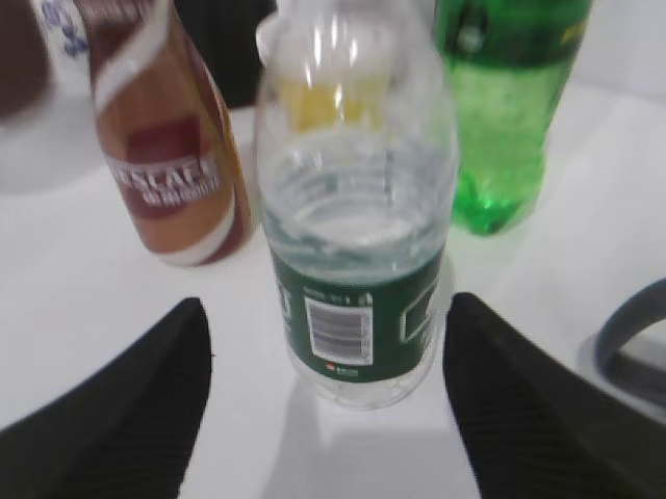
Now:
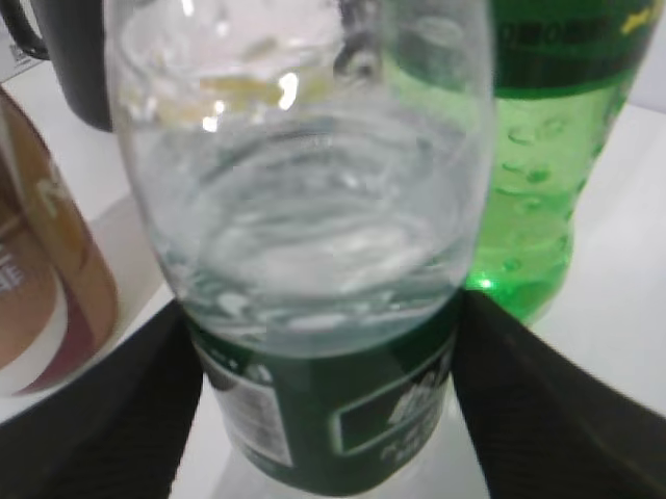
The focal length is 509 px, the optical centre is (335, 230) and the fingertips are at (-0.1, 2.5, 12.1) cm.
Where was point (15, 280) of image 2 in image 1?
[216, 184]
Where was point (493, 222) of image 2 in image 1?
[495, 151]
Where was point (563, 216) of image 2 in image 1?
[536, 145]
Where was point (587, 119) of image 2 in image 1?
[546, 84]
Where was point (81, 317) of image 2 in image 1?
[238, 218]
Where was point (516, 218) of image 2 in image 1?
[508, 147]
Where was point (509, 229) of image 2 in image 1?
[504, 155]
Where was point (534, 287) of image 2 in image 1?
[519, 198]
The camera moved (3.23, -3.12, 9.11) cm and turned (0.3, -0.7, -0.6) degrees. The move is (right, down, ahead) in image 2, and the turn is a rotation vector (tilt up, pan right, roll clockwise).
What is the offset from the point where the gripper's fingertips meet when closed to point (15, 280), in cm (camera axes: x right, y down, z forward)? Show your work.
In image 1: (216, 184)
Lens distortion: small
Without the rotation = (216, 184) rotated by (-0.3, 0.7, 0.6) degrees = (223, 186)
Disparity in x = 223 − 15 = 208 px
Pixels from centre = 223 − 335 = -112 px
Depth = (focal length × move right − pixels from centre × move ahead) ÷ disparity = (509 × 3.23 − (-112) × 9.11) ÷ 208 = (1644.07 − (-1020.32)) ÷ 208 = 2664.39 ÷ 208 = 12.8 cm
Right of the camera = (x − centre x) × depth ÷ focal length = (15 − 335) × 12.8 ÷ 509 = -8.0 cm
Down from the camera = (y − centre y) × depth ÷ focal length = (280 − 230) × 12.8 ÷ 509 = 1.3 cm
Offset = (right, down, depth) − fingertips = (-8.0, 1.3, 12.8) − (-0.1, 2.5, 12.1) = (-7.9, -1.2, 0.7) cm
Is that point where the fingertips would close? no
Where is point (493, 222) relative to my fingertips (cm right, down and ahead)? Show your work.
In image 1: (495, 151)
Lens distortion: small
Without the rotation = (495, 151) rotated by (-0.3, 0.7, 0.6) degrees = (503, 155)
Disparity in y = 155 − 222 = -67 px
Pixels from centre = 155 − 230 = -75 px
Depth = (focal length × move down − pixels from centre × move ahead) ÷ disparity = (509 × (-3.12) − (-75) × 9.11) ÷ (-67) = (-1588.08 − (-683.25)) ÷ (-67) = -904.83 ÷ (-67) = 13.5 cm
Right of the camera = (x − centre x) × depth ÷ focal length = (493 − 335) × 13.5 ÷ 509 = 4.2 cm
Down from the camera = (y − centre y) × depth ÷ focal length = (222 − 230) × 13.5 ÷ 509 = -0.2 cm
Offset = (right, down, depth) − fingertips = (4.2, -0.2, 13.5) − (-0.1, 2.5, 12.1) = (4.3, -2.7, 1.4) cm
Is that point where the fingertips would close? no
